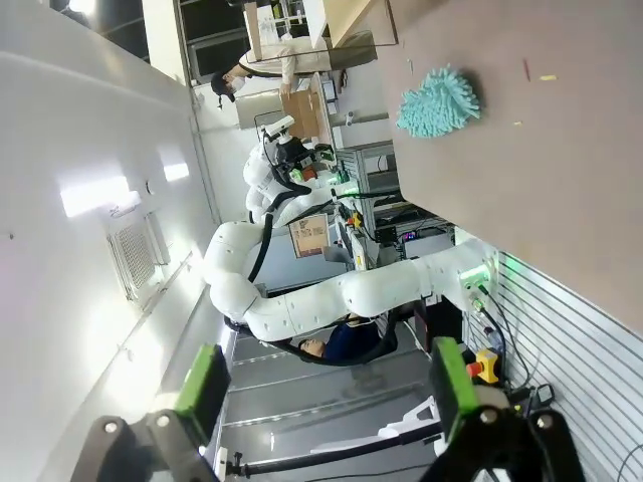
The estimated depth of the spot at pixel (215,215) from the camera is 563cm.
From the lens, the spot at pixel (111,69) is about 280cm away.
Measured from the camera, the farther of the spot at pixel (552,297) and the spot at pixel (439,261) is the spot at pixel (439,261).
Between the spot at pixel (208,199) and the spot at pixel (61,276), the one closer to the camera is the spot at pixel (61,276).
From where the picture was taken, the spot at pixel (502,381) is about 88cm away.
